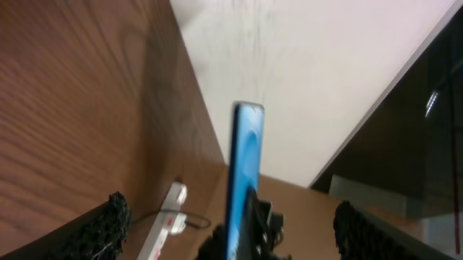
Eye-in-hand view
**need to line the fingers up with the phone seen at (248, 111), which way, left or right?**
Going by the photo, right.

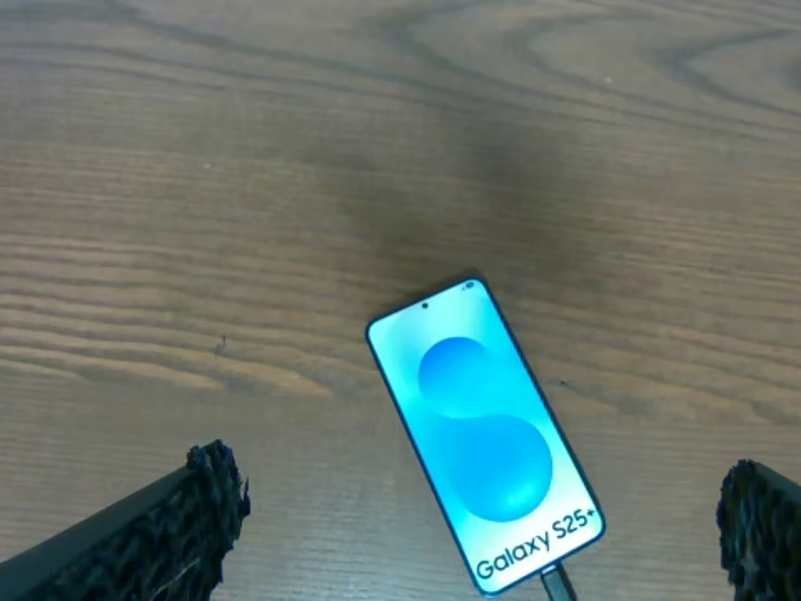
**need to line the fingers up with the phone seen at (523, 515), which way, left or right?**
Going by the photo, right.

